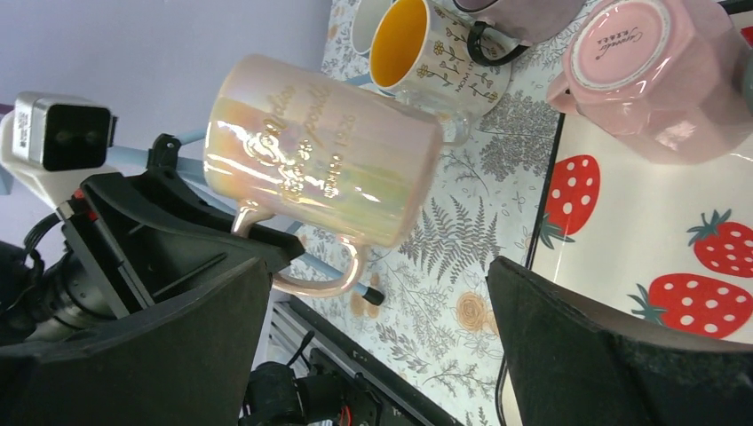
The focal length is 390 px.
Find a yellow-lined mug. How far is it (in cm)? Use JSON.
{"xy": [424, 70], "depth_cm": 33.0}
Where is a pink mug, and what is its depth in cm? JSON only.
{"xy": [649, 79], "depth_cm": 18.3}
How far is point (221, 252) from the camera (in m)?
0.222
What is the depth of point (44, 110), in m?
0.212
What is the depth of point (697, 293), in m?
0.246
